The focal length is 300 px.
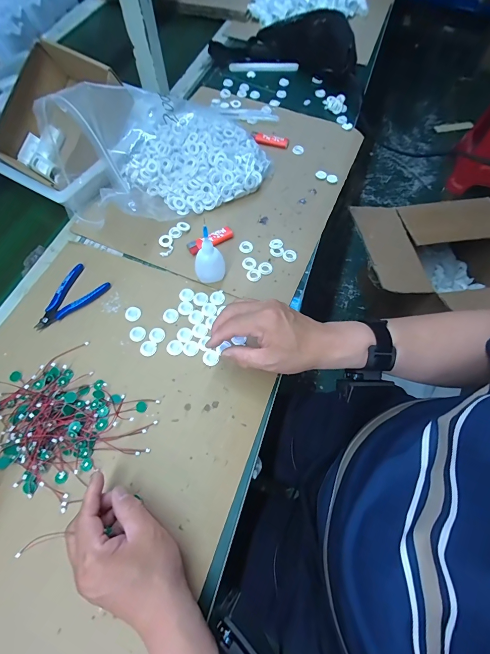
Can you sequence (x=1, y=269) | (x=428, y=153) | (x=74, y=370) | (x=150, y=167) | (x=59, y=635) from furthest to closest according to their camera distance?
1. (x=428, y=153)
2. (x=1, y=269)
3. (x=150, y=167)
4. (x=74, y=370)
5. (x=59, y=635)

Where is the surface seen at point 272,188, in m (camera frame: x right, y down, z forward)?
(0.053, -0.267, 0.581)

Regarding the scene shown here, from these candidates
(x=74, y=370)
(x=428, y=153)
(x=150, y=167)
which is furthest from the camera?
(x=428, y=153)

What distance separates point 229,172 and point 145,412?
0.430m

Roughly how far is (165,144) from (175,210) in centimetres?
13.9

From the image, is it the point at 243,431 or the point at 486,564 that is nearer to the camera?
the point at 486,564

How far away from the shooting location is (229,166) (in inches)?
21.46

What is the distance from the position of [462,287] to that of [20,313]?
1.312 meters

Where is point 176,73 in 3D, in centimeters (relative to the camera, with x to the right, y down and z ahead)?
(-25.0, -92.3, 109.9)

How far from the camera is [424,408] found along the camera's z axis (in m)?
0.404

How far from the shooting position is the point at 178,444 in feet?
1.269

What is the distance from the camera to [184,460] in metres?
0.380

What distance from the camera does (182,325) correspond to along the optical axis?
456 mm

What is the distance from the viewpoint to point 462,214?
968 millimetres

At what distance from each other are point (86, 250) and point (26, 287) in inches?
4.38

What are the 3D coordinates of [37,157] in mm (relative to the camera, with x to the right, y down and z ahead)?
(-396, -322, 573)

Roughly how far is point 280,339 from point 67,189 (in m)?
0.446

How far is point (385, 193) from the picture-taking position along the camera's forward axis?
1.601 m

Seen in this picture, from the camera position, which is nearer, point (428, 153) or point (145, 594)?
point (145, 594)

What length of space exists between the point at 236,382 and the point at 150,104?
0.554 m

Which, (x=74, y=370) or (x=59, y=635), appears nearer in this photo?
(x=59, y=635)

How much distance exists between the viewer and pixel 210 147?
56.3 centimetres

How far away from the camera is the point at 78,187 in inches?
19.84
